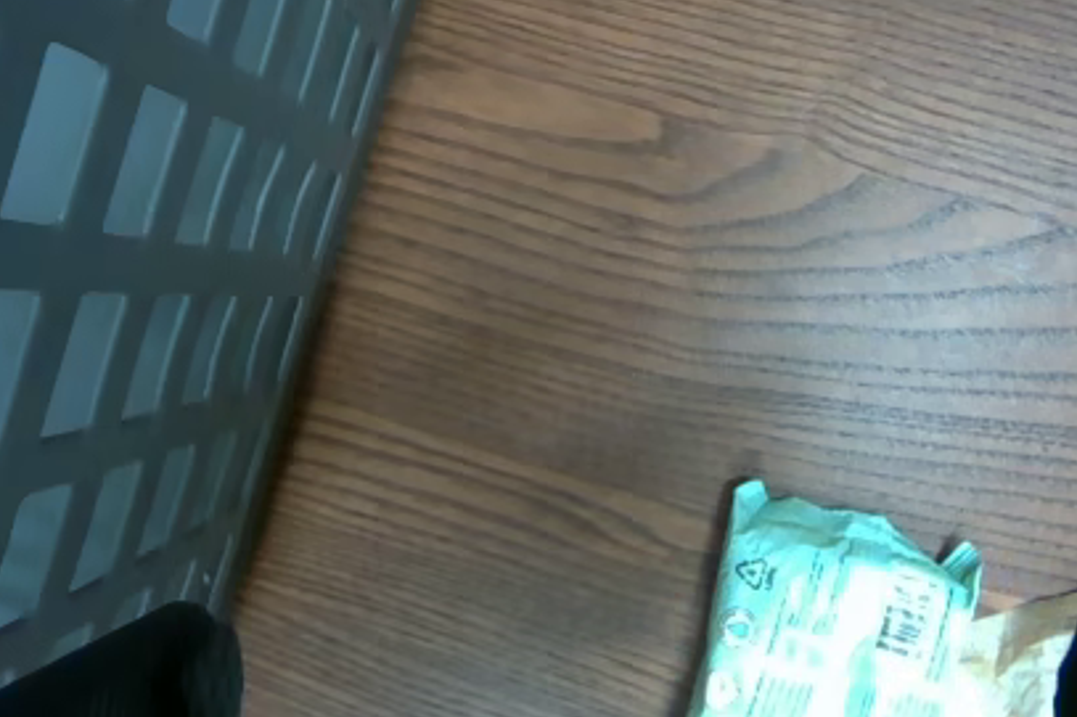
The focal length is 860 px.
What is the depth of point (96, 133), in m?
0.151
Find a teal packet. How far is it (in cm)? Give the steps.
Location: (840, 615)
Opposite edges: (708, 651), (940, 706)
Size in the image = √((940 - 708)² + (706 - 651)²) = 238 px
True size ≈ 7.0 cm
Depth = focal length × true size / size in the image = 860 × 7.0 / 238 = 25.3 cm
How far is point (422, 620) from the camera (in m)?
0.290
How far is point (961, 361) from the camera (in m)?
0.276
